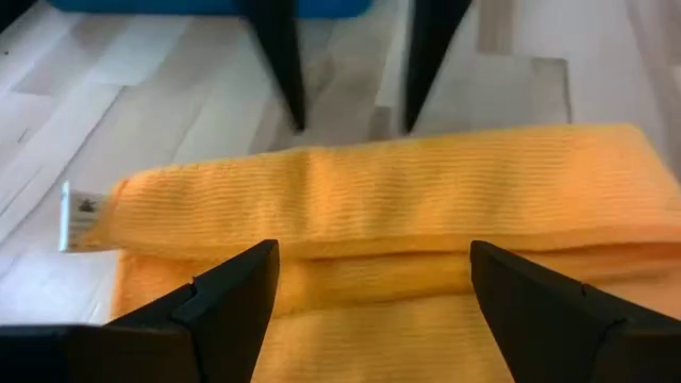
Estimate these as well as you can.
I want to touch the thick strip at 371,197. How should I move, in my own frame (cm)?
0.0 centimeters to the left, 1.4 centimeters up, 1.5 centimeters forward
